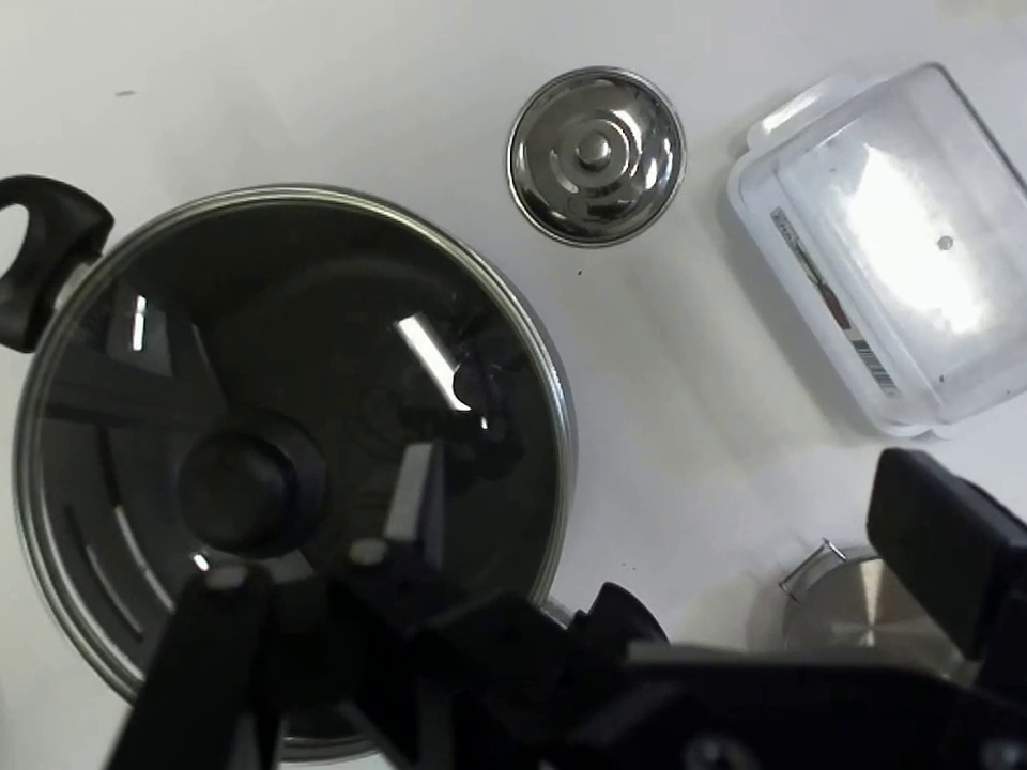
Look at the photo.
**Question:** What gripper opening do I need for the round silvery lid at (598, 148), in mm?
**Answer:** 94 mm.

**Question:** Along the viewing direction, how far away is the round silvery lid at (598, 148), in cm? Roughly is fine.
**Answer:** 42 cm.

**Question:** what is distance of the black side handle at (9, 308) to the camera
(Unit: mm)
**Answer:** 374 mm.

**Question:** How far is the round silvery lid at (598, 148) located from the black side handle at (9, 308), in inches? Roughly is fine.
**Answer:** 12 in.

